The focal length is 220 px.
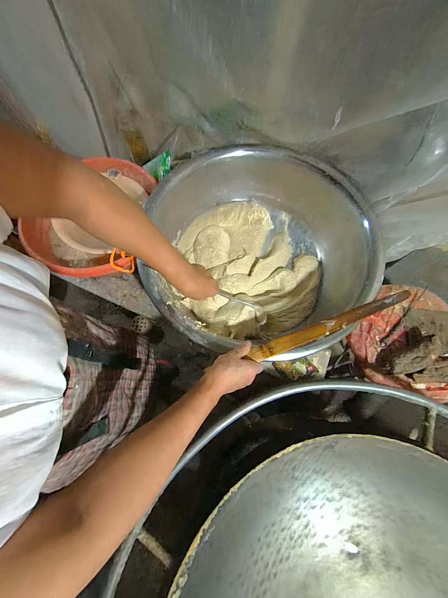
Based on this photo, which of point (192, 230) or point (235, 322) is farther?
point (192, 230)

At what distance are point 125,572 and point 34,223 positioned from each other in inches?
36.41

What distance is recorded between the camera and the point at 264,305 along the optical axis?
641mm

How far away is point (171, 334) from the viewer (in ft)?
4.144

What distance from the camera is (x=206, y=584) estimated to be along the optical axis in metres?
0.312

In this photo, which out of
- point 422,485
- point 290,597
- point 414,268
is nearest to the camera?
point 290,597

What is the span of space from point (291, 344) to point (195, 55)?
0.681 m

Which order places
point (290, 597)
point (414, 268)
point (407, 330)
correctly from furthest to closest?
point (414, 268)
point (407, 330)
point (290, 597)

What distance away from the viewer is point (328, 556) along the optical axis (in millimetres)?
324

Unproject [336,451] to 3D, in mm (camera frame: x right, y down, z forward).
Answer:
(193, 261, 372)

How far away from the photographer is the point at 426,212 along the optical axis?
495mm

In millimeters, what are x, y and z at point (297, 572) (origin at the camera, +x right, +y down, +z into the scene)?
(109, 401, 319)

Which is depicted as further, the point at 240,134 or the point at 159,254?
the point at 240,134

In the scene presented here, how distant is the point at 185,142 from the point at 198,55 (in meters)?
0.248

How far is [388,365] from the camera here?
533 mm

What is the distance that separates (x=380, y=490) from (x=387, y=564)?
0.294 feet

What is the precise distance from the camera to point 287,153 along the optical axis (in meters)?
0.636

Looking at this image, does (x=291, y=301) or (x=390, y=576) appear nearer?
(x=390, y=576)

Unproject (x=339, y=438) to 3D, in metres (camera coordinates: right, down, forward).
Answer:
(0.201, 0.243, 0.378)

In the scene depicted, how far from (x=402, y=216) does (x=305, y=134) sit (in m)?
0.331

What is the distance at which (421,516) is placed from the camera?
13.72 inches

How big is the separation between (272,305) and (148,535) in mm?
532

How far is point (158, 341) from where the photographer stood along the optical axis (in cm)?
124.0
